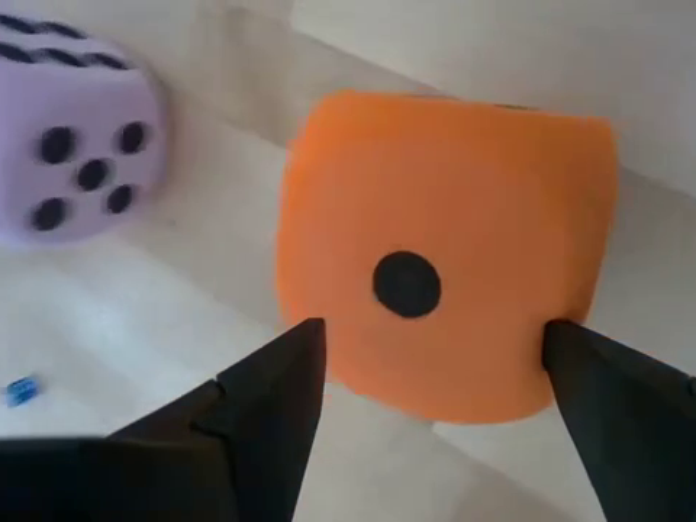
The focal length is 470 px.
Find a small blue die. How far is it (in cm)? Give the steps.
Location: (21, 390)
Edges: (4, 397), (40, 385)
Span in pixels = sqrt((40 - 4)^2 + (397 - 385)^2) = 38 px
Physical span: about 2.8 cm
Depth = focal length * physical span / span in pixels = 470 * 2.8 / 38 = 34.6 cm
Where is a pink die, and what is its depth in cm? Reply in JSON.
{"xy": [38, 138], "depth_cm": 17.1}
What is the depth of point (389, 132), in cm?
10.6
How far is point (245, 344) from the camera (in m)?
0.249
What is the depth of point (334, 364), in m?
0.127
